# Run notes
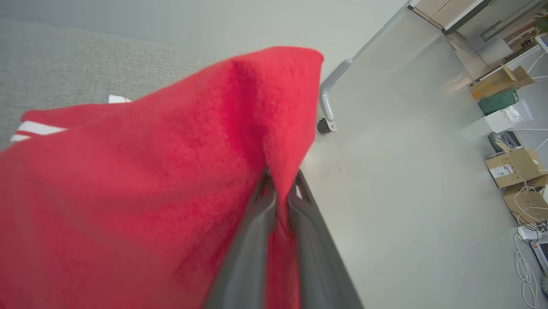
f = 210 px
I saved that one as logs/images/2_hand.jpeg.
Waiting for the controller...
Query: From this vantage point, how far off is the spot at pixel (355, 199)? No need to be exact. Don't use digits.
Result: Thirty-three inches
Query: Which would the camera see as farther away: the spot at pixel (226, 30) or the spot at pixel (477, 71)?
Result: The spot at pixel (477, 71)
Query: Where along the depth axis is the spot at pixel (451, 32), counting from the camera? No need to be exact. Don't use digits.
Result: One hundred seventeen inches
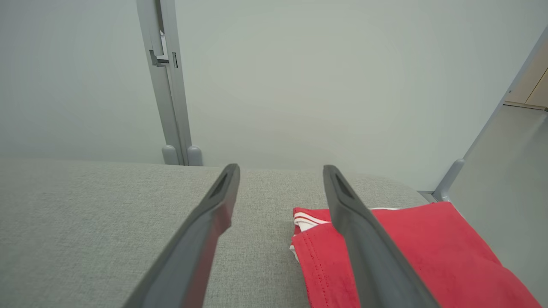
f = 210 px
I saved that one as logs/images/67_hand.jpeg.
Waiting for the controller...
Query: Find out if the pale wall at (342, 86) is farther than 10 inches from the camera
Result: Yes
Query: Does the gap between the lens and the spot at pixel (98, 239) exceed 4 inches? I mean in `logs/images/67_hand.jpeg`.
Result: Yes
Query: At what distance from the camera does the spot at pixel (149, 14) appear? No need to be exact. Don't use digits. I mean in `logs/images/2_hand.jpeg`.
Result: Eighteen inches
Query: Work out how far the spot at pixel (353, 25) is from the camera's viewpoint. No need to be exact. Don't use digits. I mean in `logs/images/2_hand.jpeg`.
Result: Twenty-five inches
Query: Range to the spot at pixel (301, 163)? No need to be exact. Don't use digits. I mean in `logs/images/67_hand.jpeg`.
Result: Twenty-eight inches
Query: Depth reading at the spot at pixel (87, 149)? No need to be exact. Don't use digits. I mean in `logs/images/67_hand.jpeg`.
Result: Twenty-five inches
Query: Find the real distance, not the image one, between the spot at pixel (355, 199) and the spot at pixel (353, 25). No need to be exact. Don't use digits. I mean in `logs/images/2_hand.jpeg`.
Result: Twenty-four inches
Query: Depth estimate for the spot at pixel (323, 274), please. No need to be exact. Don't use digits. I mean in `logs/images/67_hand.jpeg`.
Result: Seven inches
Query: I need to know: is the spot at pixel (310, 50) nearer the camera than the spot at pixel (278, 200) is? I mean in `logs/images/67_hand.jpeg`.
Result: No
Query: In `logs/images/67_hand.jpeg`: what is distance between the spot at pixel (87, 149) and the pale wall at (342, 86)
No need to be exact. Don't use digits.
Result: Thirty-one inches
